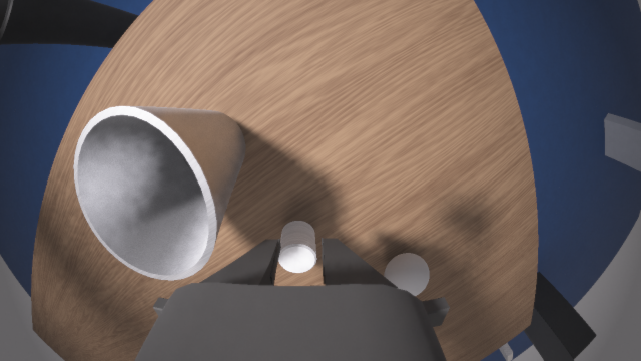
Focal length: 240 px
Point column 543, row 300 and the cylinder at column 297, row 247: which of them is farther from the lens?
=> I'd go with point column 543, row 300.
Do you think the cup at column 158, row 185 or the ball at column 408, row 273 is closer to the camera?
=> The cup is the nearer one.
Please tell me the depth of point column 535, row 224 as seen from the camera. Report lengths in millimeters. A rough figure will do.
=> Roughly 210 mm from the viewpoint.
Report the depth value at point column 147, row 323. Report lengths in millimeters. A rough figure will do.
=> That's 235 mm.
